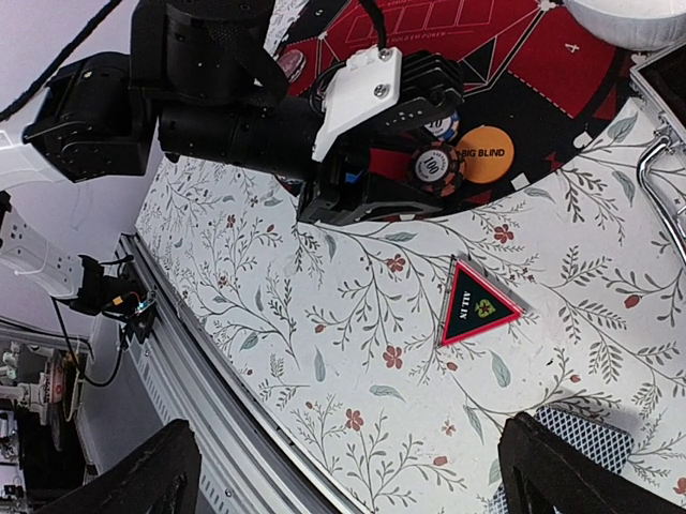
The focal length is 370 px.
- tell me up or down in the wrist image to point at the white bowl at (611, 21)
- Up.
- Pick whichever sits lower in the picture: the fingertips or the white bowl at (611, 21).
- The fingertips.
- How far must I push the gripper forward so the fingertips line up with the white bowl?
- 14.4 cm.
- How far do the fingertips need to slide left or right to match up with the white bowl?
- Right by 17.1 cm.
